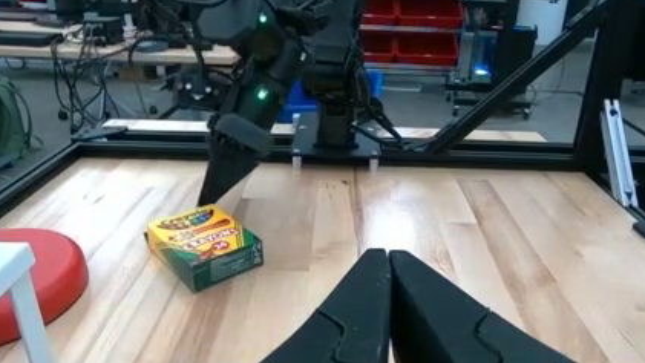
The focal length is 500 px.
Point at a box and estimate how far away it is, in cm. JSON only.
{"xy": [202, 244], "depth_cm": 44.3}
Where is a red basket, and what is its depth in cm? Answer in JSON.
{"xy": [420, 48], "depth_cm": 388.1}
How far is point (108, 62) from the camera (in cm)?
185.4
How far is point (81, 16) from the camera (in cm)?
287.6
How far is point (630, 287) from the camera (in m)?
0.455
